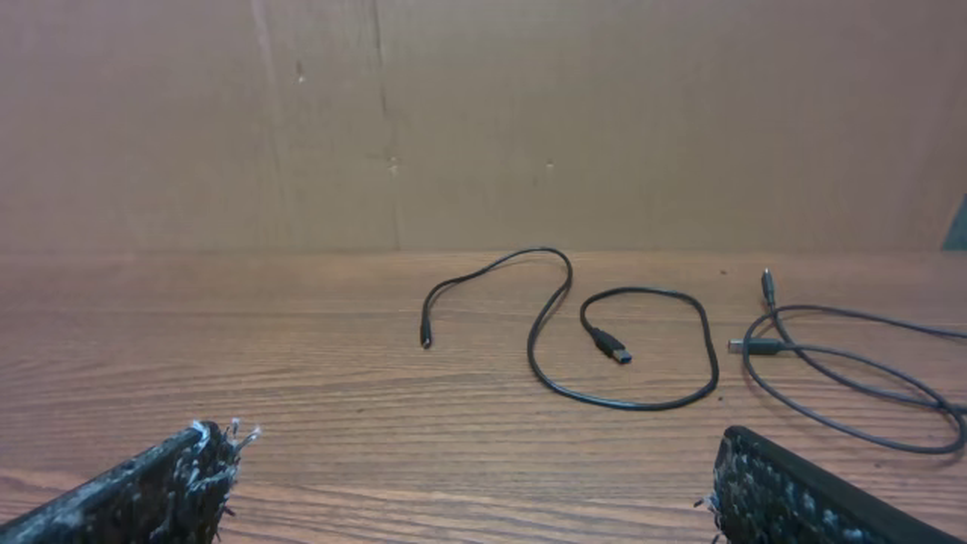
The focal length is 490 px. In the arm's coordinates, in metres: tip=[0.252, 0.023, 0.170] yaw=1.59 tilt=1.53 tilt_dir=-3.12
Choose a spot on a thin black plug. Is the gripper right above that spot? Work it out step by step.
Thin black plug: pixel (612, 348)
Going straight down, the gripper lands: below the image
Gap right in the image ≈ 0.104 m
Gap up in the image ≈ 0.275 m
Image right, in the arm's axes = (cos(yaw), sin(yaw)) = (cos(1.59), sin(1.59)) = (-0.019, 1.000)
Image up, in the arm's axes = (-sin(yaw), cos(yaw)) = (-1.000, -0.019)
Move = gap right × image right + gap up × image up = 0.104 × (-0.019, 1.000) + 0.275 × (-1.000, -0.019) = (-0.277, 0.099) m
Goal = tip + move = (0.252, 0.023) + (-0.277, 0.099) = (-0.025, 0.122) m
Distance to move = √((-0.277)² + 0.099²) = 0.294 m
Lined up (within 0.02 m)? 0.294 ≥ 0.02, so no
